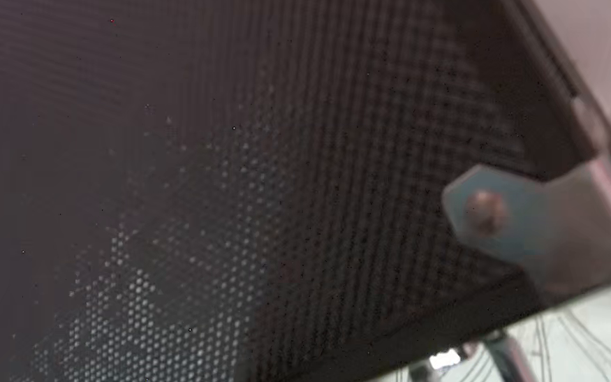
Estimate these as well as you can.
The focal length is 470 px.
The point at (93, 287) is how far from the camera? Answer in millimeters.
122 millimeters
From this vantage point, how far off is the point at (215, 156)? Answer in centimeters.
9.3 centimeters
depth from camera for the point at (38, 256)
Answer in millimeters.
135 millimeters
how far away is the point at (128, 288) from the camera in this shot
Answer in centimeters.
11.5 centimeters
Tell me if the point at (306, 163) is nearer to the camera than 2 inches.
No
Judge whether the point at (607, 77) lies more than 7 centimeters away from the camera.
Yes
